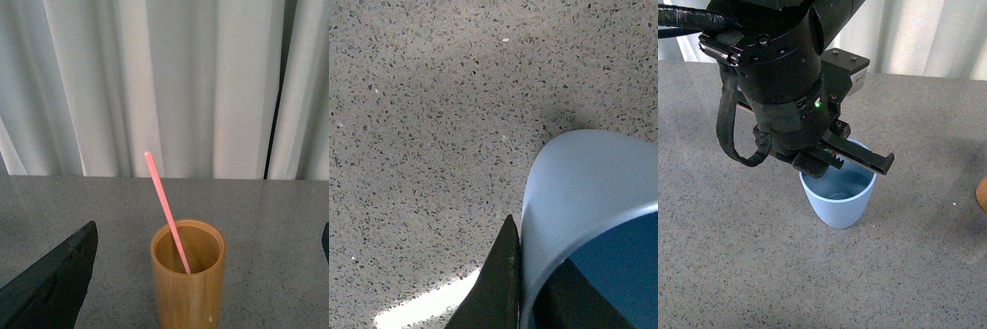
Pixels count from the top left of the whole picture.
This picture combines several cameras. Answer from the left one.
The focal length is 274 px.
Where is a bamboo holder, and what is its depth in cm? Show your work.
Location: (188, 281)
Edge pixels: (153, 274), (223, 274)
Size in pixels = 223 − 153 = 70 px
Physical size ≈ 7.2 cm
Distance = focal length × physical size ÷ size in pixels = 274 × 7.2 ÷ 70 = 28.2 cm
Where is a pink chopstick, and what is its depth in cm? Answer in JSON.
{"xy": [166, 206], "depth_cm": 30.8}
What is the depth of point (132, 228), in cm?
50.5
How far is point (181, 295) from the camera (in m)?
0.272
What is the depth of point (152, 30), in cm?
47.7
